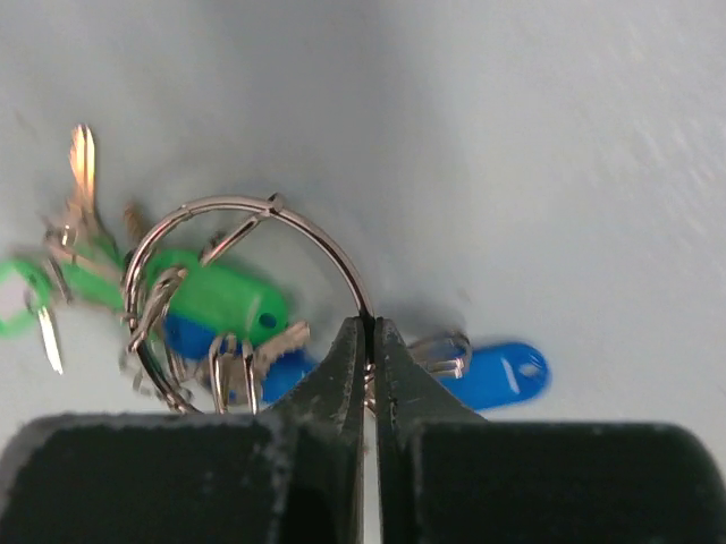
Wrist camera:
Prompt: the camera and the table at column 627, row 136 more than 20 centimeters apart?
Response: no

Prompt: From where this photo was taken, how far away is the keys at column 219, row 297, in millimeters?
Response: approx. 163 millimeters

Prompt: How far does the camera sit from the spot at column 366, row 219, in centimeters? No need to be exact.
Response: approx. 15 centimeters

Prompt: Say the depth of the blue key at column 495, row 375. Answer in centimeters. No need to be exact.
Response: approx. 15 centimeters

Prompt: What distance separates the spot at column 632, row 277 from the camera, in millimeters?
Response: approx. 135 millimeters

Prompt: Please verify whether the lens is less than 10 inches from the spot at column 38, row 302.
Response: yes

